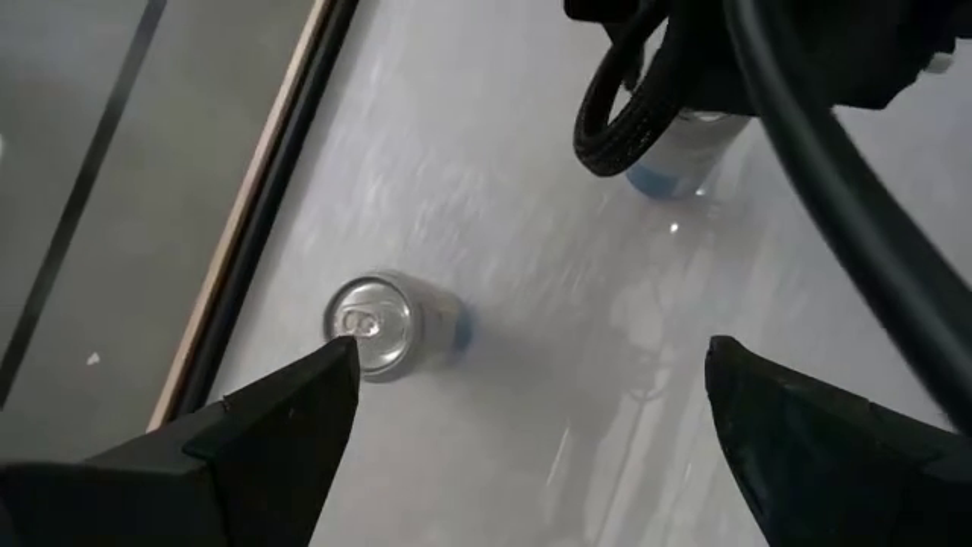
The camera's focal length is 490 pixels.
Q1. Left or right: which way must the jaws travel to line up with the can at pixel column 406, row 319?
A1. left

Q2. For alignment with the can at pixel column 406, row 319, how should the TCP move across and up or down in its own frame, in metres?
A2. left 0.055, down 0.057

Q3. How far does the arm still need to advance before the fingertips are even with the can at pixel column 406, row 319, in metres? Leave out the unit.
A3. 0.145

